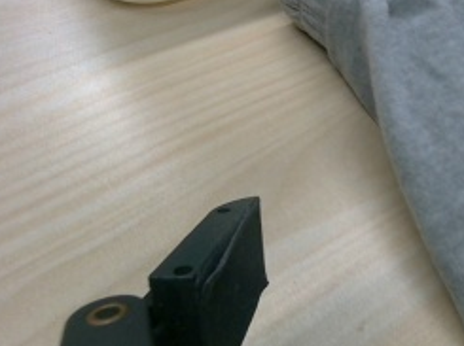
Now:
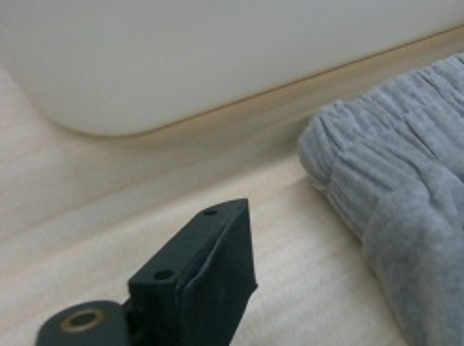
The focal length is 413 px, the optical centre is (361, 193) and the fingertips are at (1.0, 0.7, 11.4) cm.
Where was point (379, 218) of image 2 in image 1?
[334, 9]
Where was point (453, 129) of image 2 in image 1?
out of view
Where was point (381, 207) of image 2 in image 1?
[335, 0]
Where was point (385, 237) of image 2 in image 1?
[335, 21]
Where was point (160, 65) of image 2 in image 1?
out of view
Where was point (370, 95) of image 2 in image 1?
out of view
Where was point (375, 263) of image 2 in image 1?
[337, 54]
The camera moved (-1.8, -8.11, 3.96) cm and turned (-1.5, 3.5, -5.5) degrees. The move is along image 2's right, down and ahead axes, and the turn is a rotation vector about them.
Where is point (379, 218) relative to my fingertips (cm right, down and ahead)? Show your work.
In image 1: (334, 9)
Lens distortion: small
With the camera's turn undone = (334, 9) rotated by (1.5, -3.5, 5.5) degrees = (327, -8)
Parallax in y = -8 - 218 = -226 px
Pixels from centre = -8 - 193 = -201 px
Depth = (focal length * move down - pixels from centre * move ahead) / parallax = (413 * (-8.11) - (-201) * 3.96) / (-226) = (-3349.43 - (-795.96)) / (-226) = -2553.47 / (-226) = 11.3 cm
Right of the camera = (x - centre x) * depth / focal length = (379 - 361) * 11.3 / 413 = 0.5 cm
Down from the camera = (y - centre y) * depth / focal length = (218 - 193) * 11.3 / 413 = 0.7 cm
From the fingertips = (right, down, depth) - fingertips = (0.5, 0.7, 11.3) - (1.0, 0.7, 11.4) = (-0.5, 0.0, -0.1) cm
Is that point where the fingertips would close? yes
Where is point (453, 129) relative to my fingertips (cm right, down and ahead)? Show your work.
In image 1: out of view, so can't triangulate
Estimated depth: about 14.2 cm
Right of the camera = (x - centre x) * depth / focal length = (453 - 361) * 14.2 / 413 = 3.2 cm
Down from the camera = (y - centre y) * depth / focal length = (129 - 193) * 14.2 / 413 = -2.2 cm
From the fingertips = (right, down, depth) - fingertips = (3.2, -2.2, 14.2) - (1.0, 0.7, 11.4) = (2.2, -2.9, 2.8) cm
Is that point where the fingertips would close? no
